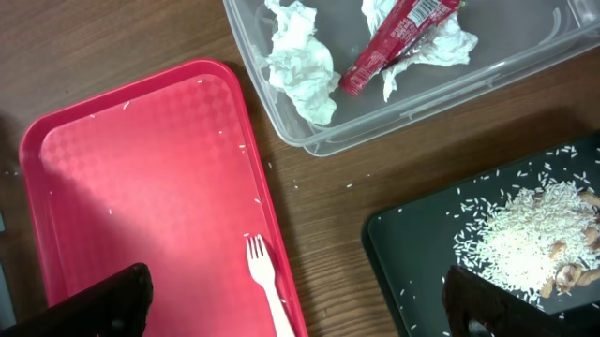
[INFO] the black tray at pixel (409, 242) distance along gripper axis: 182 millimetres
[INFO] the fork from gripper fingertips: 247 millimetres
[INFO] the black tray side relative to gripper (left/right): right
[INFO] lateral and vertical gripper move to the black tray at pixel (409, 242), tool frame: right: 115 millimetres / down: 130 millimetres
